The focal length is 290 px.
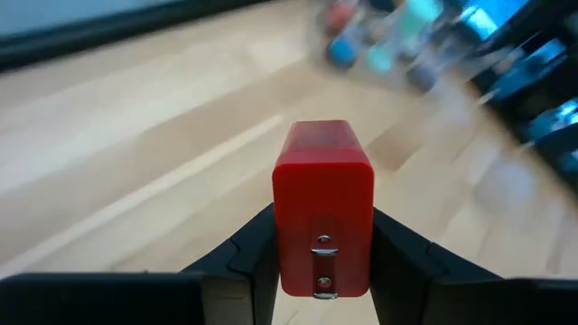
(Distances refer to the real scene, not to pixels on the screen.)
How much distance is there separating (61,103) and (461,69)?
0.546 meters

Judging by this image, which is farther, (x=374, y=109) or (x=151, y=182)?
(x=374, y=109)

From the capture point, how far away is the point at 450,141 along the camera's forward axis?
0.429 meters

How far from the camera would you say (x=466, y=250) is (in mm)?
355

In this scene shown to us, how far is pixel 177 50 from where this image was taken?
317 millimetres

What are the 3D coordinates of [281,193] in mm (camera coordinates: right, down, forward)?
(-3, 8, 79)

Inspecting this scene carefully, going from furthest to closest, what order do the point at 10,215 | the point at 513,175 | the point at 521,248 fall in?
the point at 513,175
the point at 521,248
the point at 10,215

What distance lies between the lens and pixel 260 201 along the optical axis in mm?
283

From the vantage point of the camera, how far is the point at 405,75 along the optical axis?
0.451 metres

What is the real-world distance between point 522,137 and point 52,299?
631mm

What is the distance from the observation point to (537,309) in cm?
3.6

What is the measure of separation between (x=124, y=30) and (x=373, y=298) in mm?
327

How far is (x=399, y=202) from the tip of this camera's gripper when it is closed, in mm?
266

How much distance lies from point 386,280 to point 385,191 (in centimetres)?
28.0

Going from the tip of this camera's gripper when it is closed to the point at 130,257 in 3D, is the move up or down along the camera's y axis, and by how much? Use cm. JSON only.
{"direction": "down", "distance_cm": 5.2}

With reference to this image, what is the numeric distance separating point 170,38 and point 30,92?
13.9cm

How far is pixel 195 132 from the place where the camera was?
28.7 cm

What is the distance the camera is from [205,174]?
0.273 m

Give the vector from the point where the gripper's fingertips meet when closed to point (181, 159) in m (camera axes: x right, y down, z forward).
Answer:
(-0.112, -0.025, 0.161)

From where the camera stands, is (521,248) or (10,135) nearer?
(10,135)

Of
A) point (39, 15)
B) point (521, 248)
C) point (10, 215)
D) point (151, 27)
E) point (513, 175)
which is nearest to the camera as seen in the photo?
point (10, 215)

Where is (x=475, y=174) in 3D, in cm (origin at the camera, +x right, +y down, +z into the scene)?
(26.6, 1.3, 42.0)

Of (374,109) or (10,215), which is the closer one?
(10,215)

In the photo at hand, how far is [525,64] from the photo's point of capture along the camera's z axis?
47.0 cm

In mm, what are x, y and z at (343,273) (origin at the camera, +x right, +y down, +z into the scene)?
(15, 32, 86)

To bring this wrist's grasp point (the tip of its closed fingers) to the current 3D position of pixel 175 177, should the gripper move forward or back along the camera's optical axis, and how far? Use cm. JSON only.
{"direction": "forward", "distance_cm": 15.3}

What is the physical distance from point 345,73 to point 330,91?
0.045m
